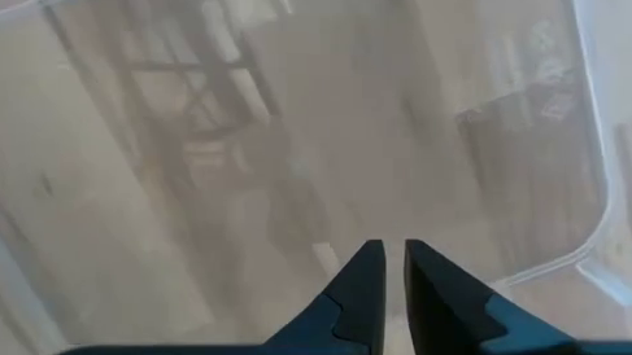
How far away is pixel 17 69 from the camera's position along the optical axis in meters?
0.12

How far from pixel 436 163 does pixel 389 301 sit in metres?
0.05

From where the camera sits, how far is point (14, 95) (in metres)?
0.12

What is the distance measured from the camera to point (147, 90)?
0.12 metres

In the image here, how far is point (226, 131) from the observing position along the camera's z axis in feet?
0.39

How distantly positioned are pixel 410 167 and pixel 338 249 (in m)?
0.03

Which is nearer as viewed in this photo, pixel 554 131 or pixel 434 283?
pixel 434 283

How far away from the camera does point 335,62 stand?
11.6 cm

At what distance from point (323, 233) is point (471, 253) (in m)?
0.05

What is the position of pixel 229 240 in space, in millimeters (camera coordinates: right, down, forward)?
(-25, 19, 128)

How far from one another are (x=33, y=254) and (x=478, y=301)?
0.12m

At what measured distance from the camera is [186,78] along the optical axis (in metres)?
0.12

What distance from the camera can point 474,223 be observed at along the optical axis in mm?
127

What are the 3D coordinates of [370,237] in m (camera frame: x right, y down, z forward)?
(0.017, 0.018, 0.128)

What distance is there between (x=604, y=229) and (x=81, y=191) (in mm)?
160

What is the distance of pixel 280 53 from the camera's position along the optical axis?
4.53 inches

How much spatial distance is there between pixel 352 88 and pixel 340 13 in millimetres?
20

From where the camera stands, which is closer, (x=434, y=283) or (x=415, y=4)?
(x=434, y=283)

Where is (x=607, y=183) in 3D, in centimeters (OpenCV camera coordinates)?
(9.2, 0.2, 12.5)

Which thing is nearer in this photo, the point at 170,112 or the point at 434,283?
the point at 434,283

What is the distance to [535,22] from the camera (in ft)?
0.37
